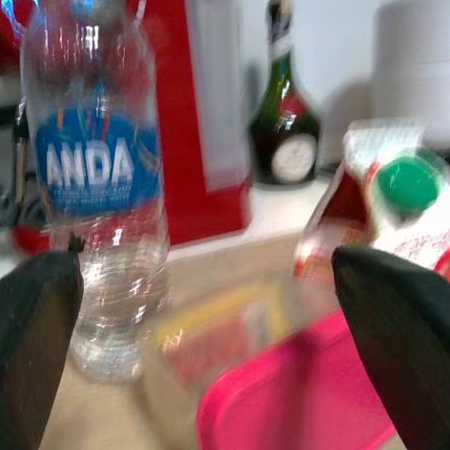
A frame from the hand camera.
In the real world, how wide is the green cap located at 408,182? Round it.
About 3 cm.
